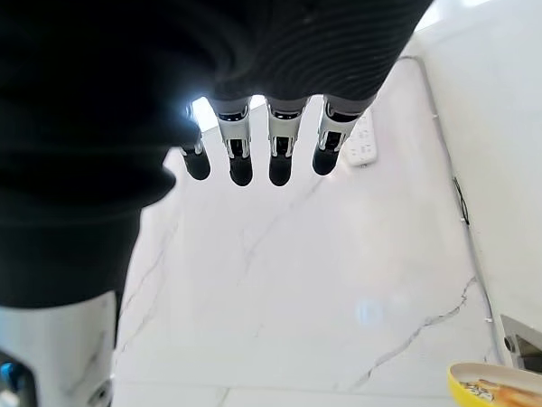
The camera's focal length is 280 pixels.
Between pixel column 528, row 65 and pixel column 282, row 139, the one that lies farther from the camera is pixel column 528, row 65.
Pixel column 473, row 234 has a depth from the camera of 24.5 inches.
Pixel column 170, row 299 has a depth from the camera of 38.5 inches.
